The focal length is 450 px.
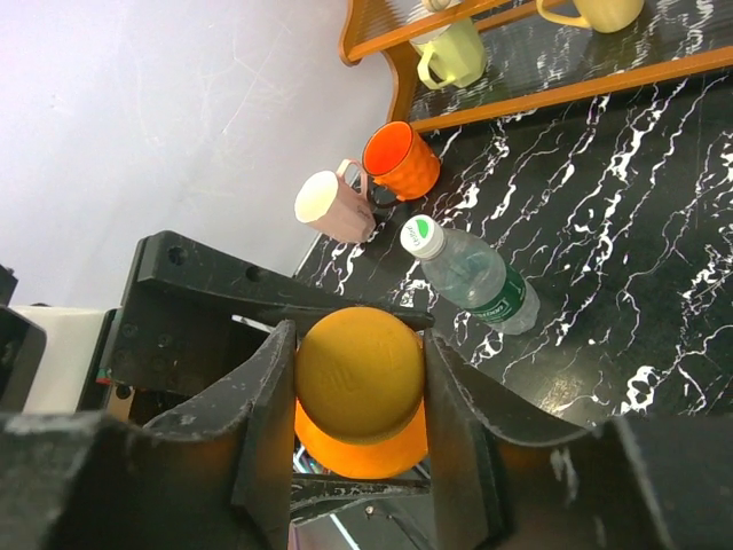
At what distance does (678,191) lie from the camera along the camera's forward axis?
46.3cm

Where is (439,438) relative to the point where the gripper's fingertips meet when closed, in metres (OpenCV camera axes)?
(0.018, 0.017, -0.046)

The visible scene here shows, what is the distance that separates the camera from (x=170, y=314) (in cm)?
18.4

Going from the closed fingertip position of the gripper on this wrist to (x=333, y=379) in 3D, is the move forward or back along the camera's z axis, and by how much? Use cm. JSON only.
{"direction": "back", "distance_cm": 2.1}

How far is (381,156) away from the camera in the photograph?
65.7 cm

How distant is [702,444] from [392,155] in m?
0.651

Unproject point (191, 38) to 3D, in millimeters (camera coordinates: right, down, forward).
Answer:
(-243, -327, 602)

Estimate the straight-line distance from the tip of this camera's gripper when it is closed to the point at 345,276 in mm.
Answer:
577

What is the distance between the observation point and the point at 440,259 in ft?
1.226

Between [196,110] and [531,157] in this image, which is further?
[196,110]

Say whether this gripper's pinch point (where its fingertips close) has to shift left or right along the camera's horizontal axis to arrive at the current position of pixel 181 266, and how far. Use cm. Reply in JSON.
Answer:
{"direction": "left", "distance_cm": 7.4}

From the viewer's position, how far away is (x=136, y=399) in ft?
0.568

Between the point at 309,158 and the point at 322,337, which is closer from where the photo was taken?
the point at 322,337

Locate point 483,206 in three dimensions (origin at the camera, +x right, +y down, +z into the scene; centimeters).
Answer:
(15.2, -9.9, 60.5)

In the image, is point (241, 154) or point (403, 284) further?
point (241, 154)

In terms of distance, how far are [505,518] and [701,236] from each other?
49.1 cm

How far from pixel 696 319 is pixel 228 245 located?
2.162 ft

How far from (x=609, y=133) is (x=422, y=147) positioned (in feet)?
0.775

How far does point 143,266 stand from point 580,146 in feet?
1.749

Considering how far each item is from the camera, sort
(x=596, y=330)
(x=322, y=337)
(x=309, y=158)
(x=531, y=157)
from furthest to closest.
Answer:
(x=309, y=158) → (x=531, y=157) → (x=596, y=330) → (x=322, y=337)

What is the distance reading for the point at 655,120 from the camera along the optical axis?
1.649 ft

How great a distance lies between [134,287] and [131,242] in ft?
1.847

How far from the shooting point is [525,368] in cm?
49.9

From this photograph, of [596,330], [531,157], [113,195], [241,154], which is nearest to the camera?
[596,330]

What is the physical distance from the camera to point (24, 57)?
1.680 feet

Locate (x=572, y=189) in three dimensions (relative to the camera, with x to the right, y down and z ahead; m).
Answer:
(0.242, -0.108, 0.536)

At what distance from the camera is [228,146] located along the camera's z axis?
69.4 centimetres
